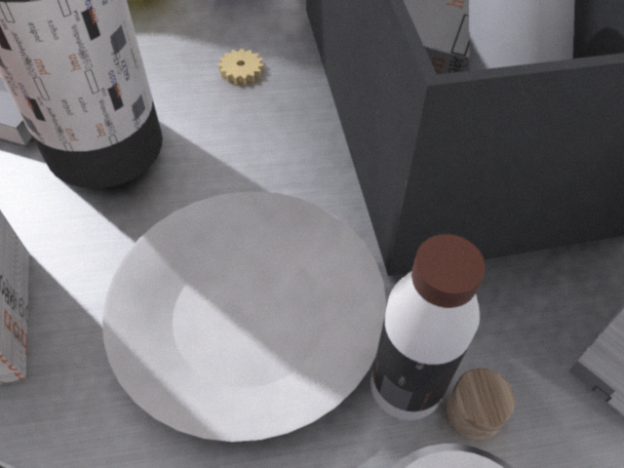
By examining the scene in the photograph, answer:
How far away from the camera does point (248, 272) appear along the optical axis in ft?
1.371

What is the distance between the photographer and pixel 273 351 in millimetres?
385

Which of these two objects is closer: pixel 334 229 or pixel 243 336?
pixel 243 336

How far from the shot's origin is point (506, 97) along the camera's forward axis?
29.8 cm

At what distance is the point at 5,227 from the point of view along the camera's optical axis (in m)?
0.393

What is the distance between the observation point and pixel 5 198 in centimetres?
45.7

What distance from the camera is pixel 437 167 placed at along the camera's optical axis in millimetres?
333

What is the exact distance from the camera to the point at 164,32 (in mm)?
567

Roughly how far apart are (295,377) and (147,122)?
0.214m

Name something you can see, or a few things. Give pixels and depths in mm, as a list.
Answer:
- plate (244, 316): 399 mm
- cylinder (480, 404): 344 mm
- mug (520, 32): 407 mm
- bottle (427, 327): 277 mm

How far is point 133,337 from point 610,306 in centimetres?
31.1

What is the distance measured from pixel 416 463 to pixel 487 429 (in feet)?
0.377

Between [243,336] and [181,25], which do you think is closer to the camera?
[243,336]

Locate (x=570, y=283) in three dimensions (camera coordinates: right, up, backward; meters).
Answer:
(0.179, -0.034, -0.419)

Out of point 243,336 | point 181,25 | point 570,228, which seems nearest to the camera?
point 243,336

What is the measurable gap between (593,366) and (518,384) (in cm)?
4.6

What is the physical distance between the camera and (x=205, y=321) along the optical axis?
0.397 m

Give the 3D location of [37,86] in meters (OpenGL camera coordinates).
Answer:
(-0.165, 0.089, -0.384)
